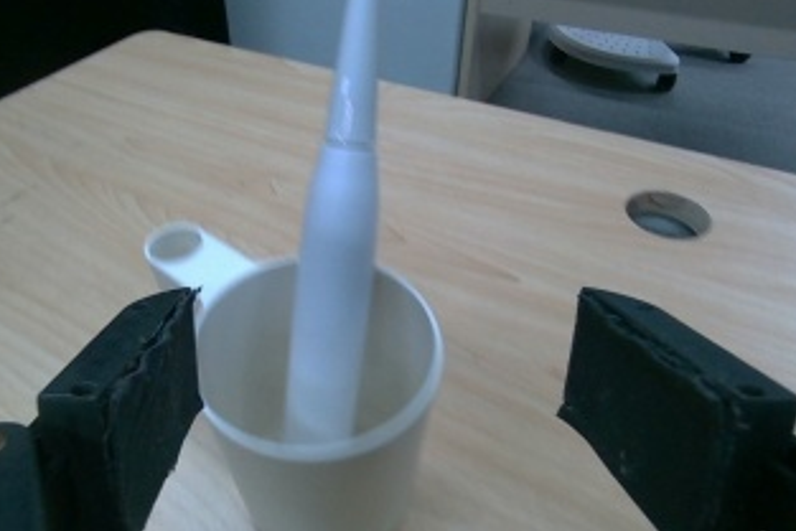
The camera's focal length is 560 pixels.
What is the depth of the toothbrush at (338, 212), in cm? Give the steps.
Physical size ≈ 2.2 cm
Edges: (306, 209), (377, 217)
Size in the image = √((377 - 306)² + (217 - 209)²) = 71 px
Depth = focal length · physical size / size in the image = 560 · 2.2 / 71 = 17.4 cm
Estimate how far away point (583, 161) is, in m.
0.40
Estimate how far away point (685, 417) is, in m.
0.07
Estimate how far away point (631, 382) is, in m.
0.08
